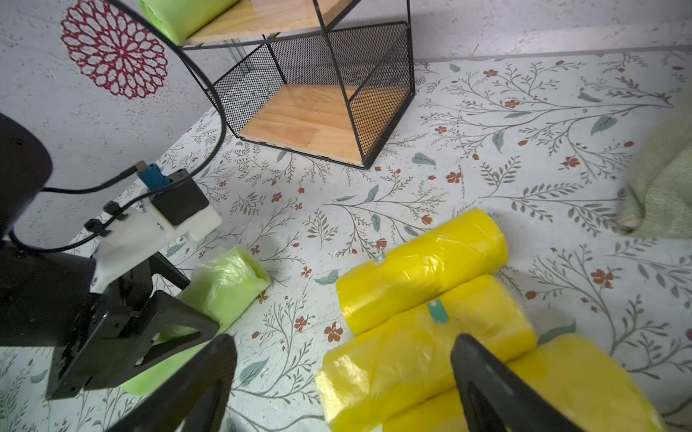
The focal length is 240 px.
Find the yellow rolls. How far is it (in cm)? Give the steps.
Location: (423, 261)
Edges: (342, 311), (501, 231)
Apparent size = √((501 - 342)² + (311 - 231)²) = 178 px
Actual size ≈ 13.4 cm
Distance from the camera = focal length · actual size / apparent size = 240 · 13.4 / 178 = 18.1 cm
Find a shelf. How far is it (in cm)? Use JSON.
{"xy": [311, 124], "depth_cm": 41.2}
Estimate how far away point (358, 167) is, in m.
0.336
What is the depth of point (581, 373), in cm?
13.0
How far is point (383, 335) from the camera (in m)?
0.167
